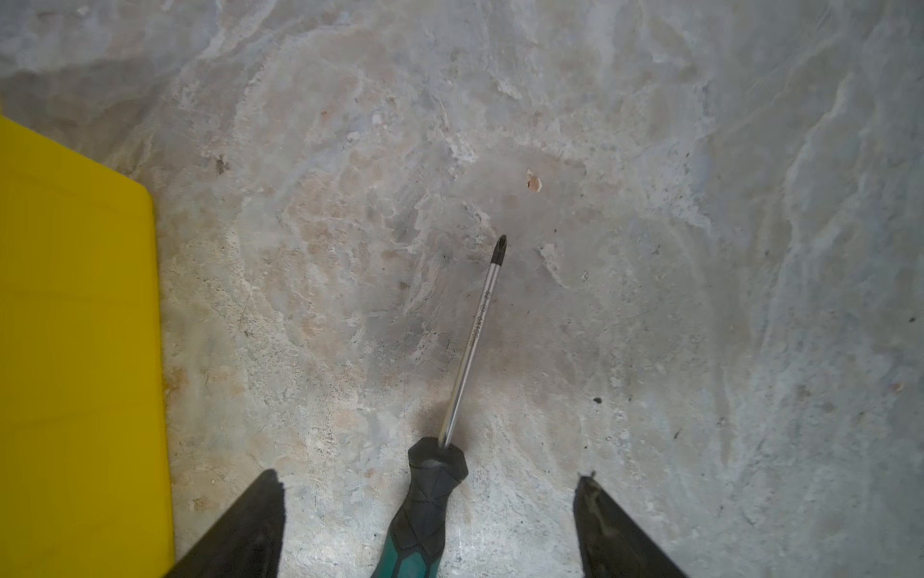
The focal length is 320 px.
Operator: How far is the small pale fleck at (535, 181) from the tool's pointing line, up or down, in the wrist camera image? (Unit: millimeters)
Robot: up by 63mm
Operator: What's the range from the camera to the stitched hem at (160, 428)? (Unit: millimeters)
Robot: I don't see any stitched hem in this image.
